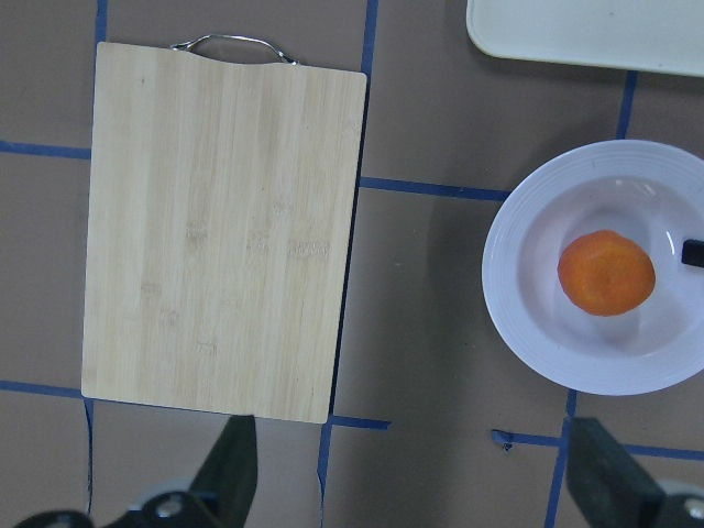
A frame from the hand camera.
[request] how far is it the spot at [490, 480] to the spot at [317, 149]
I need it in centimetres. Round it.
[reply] 37 cm
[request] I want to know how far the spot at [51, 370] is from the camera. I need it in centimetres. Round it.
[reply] 51 cm
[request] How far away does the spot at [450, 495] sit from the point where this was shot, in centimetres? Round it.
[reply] 52 cm
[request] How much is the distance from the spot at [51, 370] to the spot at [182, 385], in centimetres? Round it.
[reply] 13 cm
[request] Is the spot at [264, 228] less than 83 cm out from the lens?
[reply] yes
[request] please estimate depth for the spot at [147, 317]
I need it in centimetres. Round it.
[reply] 49 cm
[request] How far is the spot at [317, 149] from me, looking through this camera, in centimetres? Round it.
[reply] 47 cm
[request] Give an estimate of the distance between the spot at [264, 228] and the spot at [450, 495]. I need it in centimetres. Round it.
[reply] 33 cm
